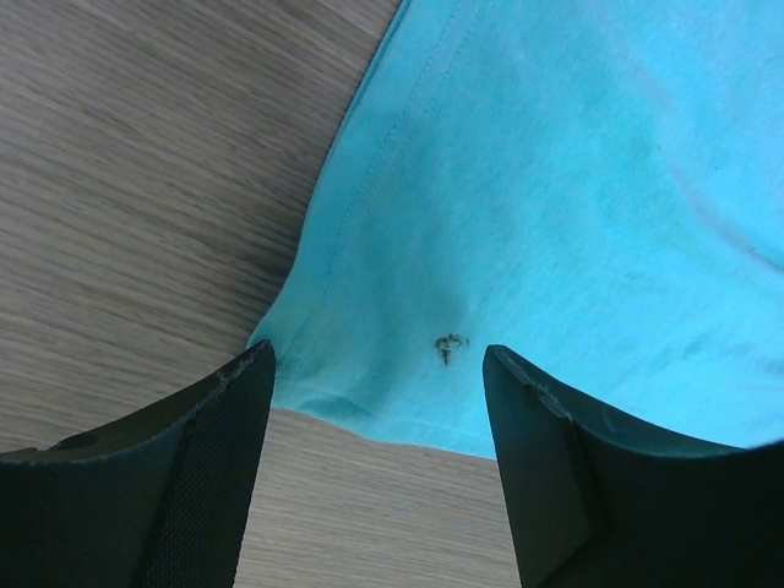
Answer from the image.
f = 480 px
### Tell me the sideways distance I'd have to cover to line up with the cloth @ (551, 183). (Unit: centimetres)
Roughly 6 cm to the right.

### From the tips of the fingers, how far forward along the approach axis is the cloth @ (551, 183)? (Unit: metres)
About 0.05 m.

